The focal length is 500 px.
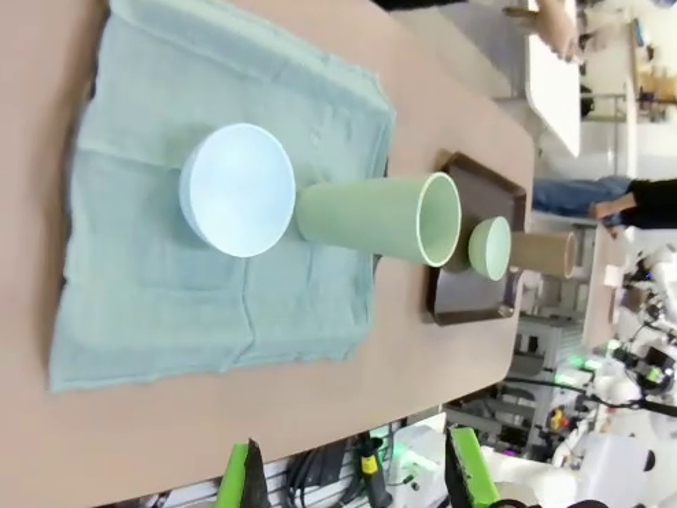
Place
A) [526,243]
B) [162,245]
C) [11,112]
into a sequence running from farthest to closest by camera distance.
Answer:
[526,243]
[162,245]
[11,112]

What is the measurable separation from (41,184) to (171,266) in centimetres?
14.1

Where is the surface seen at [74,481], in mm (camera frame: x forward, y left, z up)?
(366, 235, -200)

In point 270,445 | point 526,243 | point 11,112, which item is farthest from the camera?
point 526,243

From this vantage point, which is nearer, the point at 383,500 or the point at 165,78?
the point at 165,78

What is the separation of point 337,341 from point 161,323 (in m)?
0.248

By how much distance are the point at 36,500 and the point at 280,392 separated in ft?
1.098

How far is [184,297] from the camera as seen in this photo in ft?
1.451

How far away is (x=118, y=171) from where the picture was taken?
37.5cm

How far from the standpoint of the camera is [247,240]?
17.10 inches

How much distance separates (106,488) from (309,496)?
0.527 m

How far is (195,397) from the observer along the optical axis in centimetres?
49.1

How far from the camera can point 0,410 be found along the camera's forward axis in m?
0.308

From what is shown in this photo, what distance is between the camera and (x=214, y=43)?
1.407 ft

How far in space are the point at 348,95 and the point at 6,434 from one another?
493mm

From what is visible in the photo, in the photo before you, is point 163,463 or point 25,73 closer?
point 25,73

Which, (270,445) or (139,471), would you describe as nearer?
(139,471)

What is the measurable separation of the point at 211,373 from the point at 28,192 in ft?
0.892

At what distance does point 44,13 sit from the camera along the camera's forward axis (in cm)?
30.4

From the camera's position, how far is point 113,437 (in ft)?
1.323

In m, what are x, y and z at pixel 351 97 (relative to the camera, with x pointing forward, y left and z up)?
(0.571, -0.016, 0.186)

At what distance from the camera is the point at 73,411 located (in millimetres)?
367

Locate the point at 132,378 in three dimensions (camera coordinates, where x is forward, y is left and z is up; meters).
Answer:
(0.412, 0.186, -0.111)
